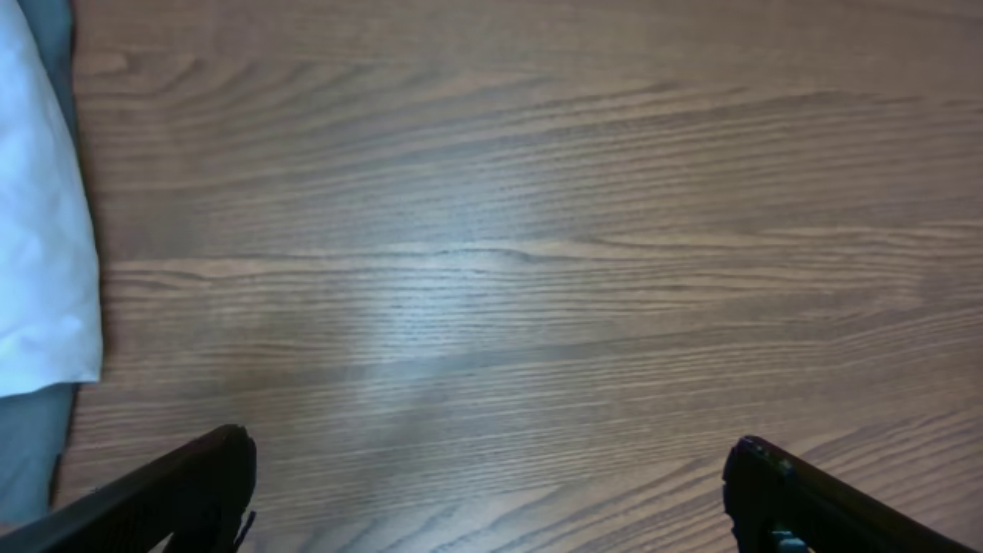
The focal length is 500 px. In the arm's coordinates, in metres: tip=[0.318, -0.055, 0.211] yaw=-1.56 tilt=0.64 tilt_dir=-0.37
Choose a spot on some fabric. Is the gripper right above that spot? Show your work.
Fabric: at (36, 412)
Spot straight below the gripper: (395, 378)
Gap right in the image ≈ -0.173 m
Gap up in the image ≈ -0.013 m
Image right, in the arm's axes = (cos(yaw), sin(yaw)) = (cos(-1.56), sin(-1.56)) = (0.011, -1.000)
Image up, in the arm's axes = (-sin(yaw), cos(yaw)) = (1.000, 0.011)
Move = gap right · image right + gap up · image up = -0.173 · (0.011, -1.000) + (-0.013) · (1.000, 0.011) = (-0.015, 0.173) m
Target = tip + move = (0.318, -0.055) + (-0.015, 0.173) = (0.303, 0.118) m
Distance to move = √((-0.015)² + 0.173²) = 0.174 m
Lined up (within 0.02 m)? 0.174 ≥ 0.02, so no
